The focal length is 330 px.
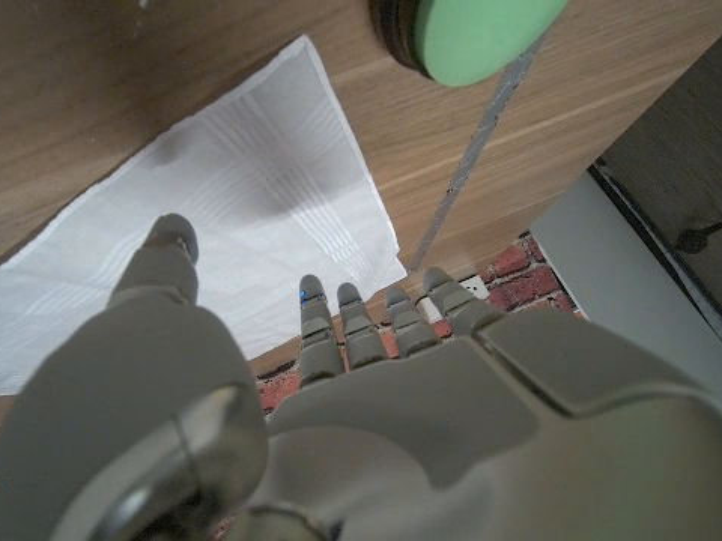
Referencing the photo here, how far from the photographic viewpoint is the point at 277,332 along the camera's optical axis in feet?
1.617

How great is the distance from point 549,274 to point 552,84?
684 millimetres

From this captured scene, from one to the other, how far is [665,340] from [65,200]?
6.492 ft

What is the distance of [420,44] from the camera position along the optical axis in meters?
0.145

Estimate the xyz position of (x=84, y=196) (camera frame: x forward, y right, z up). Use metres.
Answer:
(0.156, -0.142, 0.035)

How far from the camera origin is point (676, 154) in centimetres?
145.7

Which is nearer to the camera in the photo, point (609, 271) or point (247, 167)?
point (247, 167)

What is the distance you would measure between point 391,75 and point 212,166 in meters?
0.109

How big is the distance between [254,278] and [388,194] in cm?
14.5

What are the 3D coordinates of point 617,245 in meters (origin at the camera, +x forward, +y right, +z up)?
(1.681, 1.140, 0.101)

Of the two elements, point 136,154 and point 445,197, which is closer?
point 136,154

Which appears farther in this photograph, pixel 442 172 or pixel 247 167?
pixel 442 172

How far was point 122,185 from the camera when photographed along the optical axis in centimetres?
16.2

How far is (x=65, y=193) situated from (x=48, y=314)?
0.128 meters

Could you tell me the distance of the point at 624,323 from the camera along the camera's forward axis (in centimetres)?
155.2

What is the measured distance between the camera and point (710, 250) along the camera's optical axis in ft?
4.880

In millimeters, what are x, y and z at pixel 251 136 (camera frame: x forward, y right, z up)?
(177, -60, 67)

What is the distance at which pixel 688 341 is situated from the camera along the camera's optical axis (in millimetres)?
1545

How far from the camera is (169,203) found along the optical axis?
0.188 meters

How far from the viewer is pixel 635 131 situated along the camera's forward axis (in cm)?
155.3

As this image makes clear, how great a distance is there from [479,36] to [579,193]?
191.0cm

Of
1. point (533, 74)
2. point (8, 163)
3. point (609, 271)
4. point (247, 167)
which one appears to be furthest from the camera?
point (609, 271)

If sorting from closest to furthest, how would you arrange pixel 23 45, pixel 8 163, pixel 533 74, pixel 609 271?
pixel 23 45
pixel 8 163
pixel 533 74
pixel 609 271
